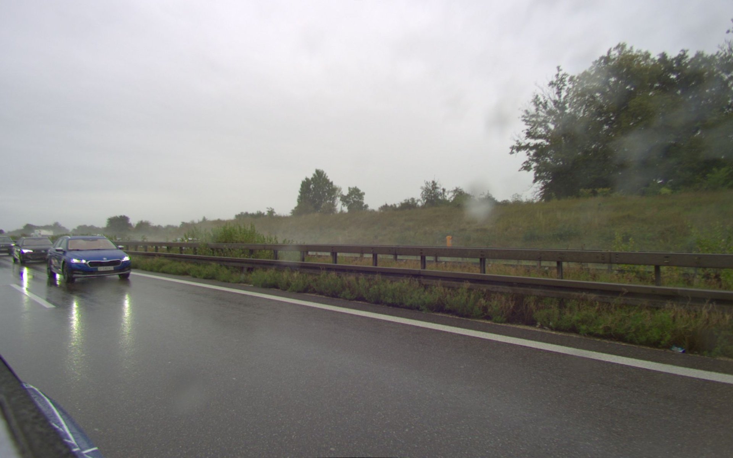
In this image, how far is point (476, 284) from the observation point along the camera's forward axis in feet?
22.5

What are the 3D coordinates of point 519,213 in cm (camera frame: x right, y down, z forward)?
(1491, -132, 3586)

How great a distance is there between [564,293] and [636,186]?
43.3 metres

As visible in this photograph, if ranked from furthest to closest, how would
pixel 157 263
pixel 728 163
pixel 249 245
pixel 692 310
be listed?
pixel 728 163
pixel 157 263
pixel 249 245
pixel 692 310

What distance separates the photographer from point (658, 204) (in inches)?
1147

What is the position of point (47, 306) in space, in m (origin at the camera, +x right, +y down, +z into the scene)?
(-6.71, 1.64, 8.16)

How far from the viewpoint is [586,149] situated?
150 ft

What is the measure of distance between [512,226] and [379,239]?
13.3 meters

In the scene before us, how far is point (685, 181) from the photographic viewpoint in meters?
36.5

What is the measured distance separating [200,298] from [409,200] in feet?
123

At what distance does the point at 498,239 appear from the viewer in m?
31.7

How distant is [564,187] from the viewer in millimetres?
42272

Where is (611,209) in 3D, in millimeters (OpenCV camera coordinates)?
(20177, -1413, 30641)

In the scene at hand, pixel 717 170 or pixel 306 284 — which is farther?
pixel 717 170

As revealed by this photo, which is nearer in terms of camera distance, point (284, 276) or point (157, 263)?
point (284, 276)

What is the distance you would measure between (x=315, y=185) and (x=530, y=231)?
53.1 metres

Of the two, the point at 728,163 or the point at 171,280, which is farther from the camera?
the point at 728,163

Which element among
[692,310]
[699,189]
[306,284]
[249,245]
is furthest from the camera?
[699,189]

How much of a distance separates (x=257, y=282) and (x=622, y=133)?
47.4 meters

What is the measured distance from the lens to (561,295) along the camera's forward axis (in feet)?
19.6

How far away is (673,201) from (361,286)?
31335mm

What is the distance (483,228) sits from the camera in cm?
3432

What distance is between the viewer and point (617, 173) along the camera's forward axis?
43.4 meters
